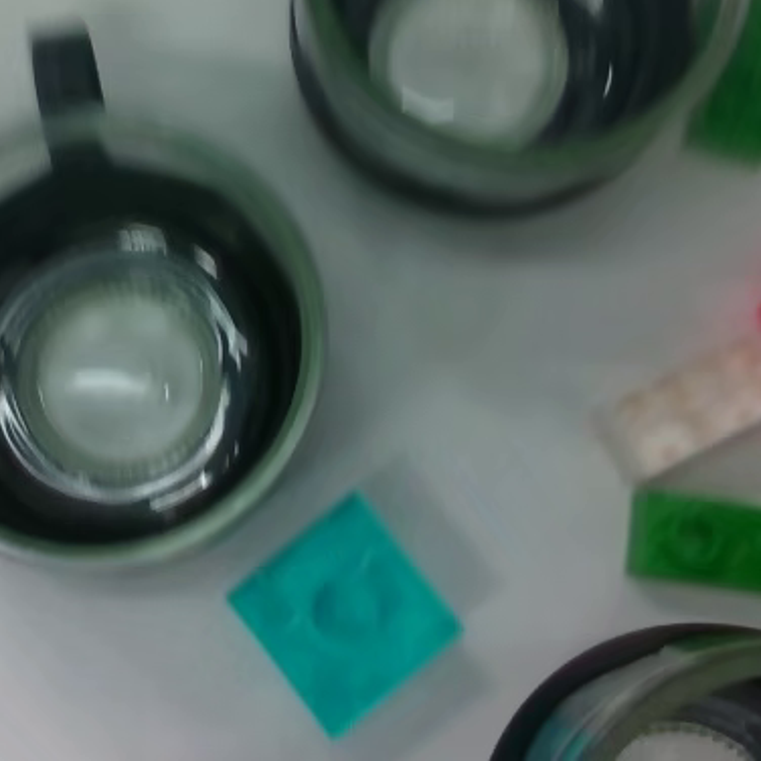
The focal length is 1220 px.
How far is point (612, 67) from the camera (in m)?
0.249
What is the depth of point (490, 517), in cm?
24.2
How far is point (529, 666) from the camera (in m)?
0.237
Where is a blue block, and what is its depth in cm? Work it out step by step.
Location: (349, 620)
Edge pixels: (290, 546), (398, 684)
Span in the image = √((398 − 290)² + (684 − 546)²) = 175 px
Real span ≈ 3.2 cm
Distance = focal length × real span / span in the image = 1220 × 3.2 / 175 = 22.3 cm
